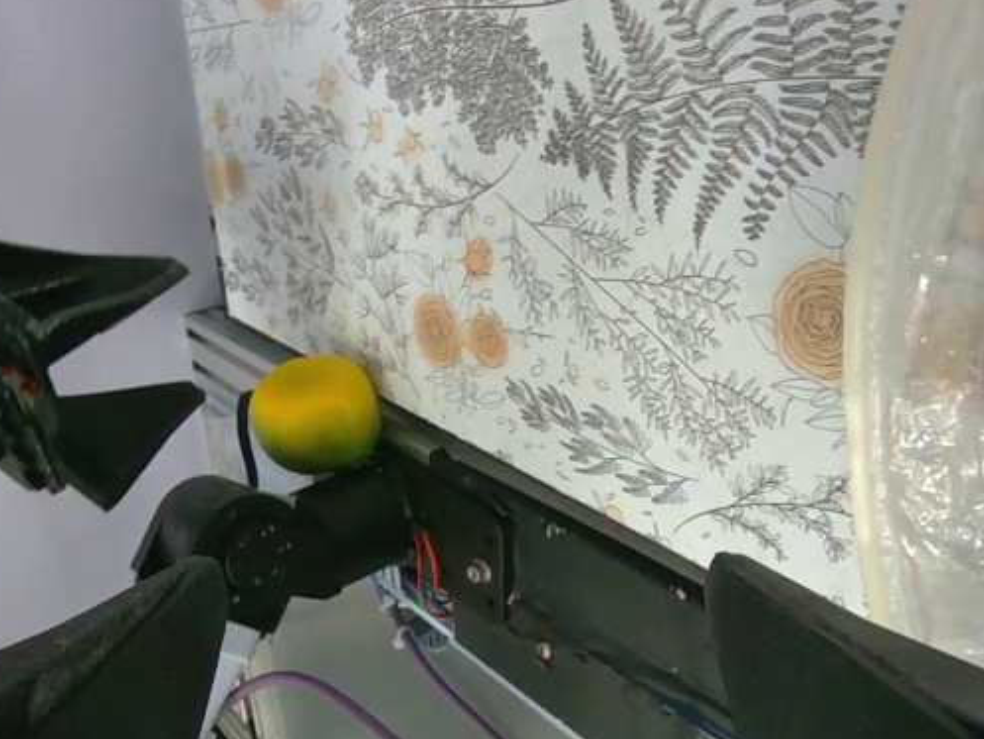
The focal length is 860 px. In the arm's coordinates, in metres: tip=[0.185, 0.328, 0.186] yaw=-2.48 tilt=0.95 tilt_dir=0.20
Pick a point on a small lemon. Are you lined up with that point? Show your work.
Small lemon: at (311, 397)
Spot straight below the gripper: (951, 344)
Gap right in the image: about -0.301 m
Gap up in the image: about -0.105 m
Image right, in the arm's axes = (cos(yaw), sin(yaw)) = (cos(-2.48), sin(-2.48)) = (-0.789, -0.614)
Image up, in the arm's axes = (-sin(yaw), cos(yaw)) = (0.614, -0.789)
Move = gap right * image right + gap up * image up = -0.301 * (-0.789, -0.614) + (-0.105) * (0.614, -0.789) = (0.173, 0.268) m
Target = tip + move = (0.185, 0.328) + (0.173, 0.268) = (0.358, 0.596) m
Distance to move = sqrt(0.173^2 + 0.268^2) = 0.319 m
Lined up (within 0.02 m)? 0.319 >= 0.02, so no
